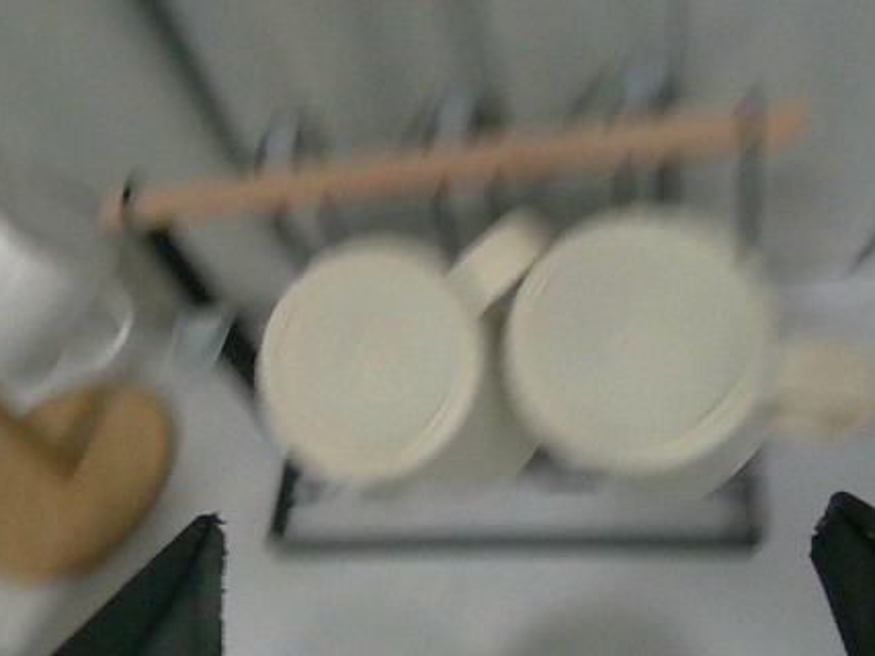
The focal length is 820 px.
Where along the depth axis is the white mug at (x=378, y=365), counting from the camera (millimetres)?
231 mm or so.
